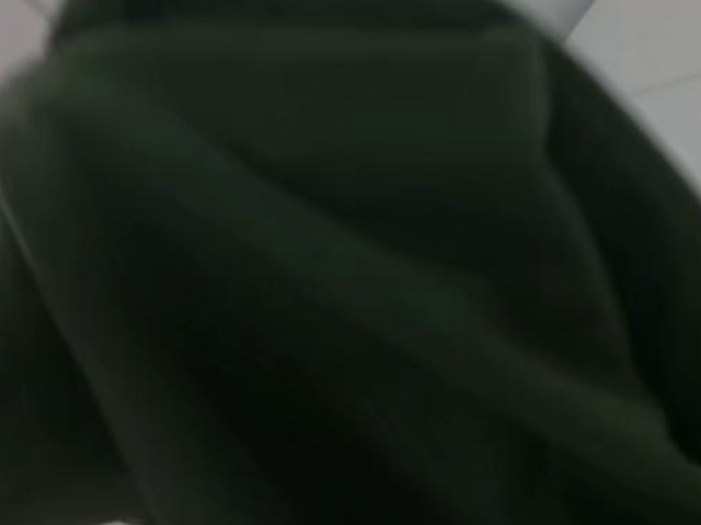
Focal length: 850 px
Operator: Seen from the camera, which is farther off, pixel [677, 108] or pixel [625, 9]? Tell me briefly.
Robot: Pixel [625, 9] is the farther one.
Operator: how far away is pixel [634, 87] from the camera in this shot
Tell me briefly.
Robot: I'd estimate 64.0 cm.
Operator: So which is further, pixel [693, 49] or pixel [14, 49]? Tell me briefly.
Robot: My answer is pixel [14, 49].
